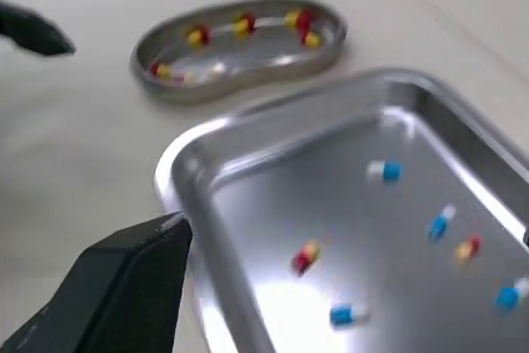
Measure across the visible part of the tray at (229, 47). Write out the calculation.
True size ~ 17.6 cm
Edges: (135, 71), (343, 20)
Size in the image = sqrt((343 - 135)**2 + (71 - 20)**2) = 214 px
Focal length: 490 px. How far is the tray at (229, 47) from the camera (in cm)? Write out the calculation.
Depth = focal length * true size / size in the image = 490 * 17.6 / 214 = 40.3 cm
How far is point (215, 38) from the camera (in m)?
0.433
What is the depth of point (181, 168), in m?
0.316
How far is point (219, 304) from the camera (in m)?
0.243
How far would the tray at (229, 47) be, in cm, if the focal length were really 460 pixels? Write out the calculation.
Depth = focal length * true size / size in the image = 460 * 17.6 / 214 = 37.8 cm
